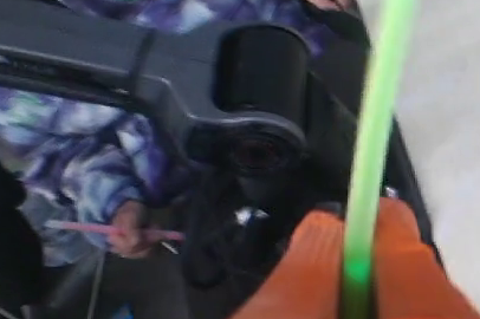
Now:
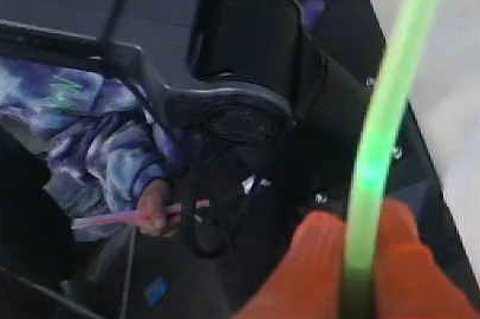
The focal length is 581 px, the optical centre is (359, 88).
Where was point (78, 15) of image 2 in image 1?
[110, 46]
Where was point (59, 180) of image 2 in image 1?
[33, 201]
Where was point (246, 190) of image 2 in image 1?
[241, 221]
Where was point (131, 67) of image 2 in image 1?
[154, 98]
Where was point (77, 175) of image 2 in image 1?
[51, 197]
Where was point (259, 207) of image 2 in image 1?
[255, 238]
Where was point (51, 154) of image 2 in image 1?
[26, 174]
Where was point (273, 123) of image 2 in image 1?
[284, 157]
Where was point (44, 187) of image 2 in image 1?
[18, 208]
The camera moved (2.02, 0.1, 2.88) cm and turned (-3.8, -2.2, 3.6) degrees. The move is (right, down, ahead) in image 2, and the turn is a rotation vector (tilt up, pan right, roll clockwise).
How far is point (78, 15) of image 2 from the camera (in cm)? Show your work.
Same point in image 1: (110, 46)
Lens distortion: small
Corrected for the turn = (110, 46) rotated by (3.8, 2.2, -3.6) degrees = (131, 23)
Shift in x = 131 - 78 = 53 px
Pixels from centre = 131 - 359 = -228 px
Depth = (focal length * move right - pixels from centre * move ahead) / shift = (581 * 2.02 - (-228) * 2.88) / 53 = (1173.62 - (-656.64)) / 53 = 1830.26 / 53 = 34.5 cm
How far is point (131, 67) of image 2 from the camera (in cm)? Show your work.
Same point in image 1: (154, 98)
Lens distortion: small
Corrected for the turn = (154, 98) rotated by (3.8, 2.2, -3.6) degrees = (179, 72)
Shift in x = 179 - 131 = 48 px
Pixels from centre = 179 - 359 = -180 px
Depth = (focal length * move right - pixels from centre * move ahead) / shift = (581 * 2.02 - (-180) * 2.88) / 48 = (1173.62 - (-518.4)) / 48 = 1692.02 / 48 = 35.3 cm
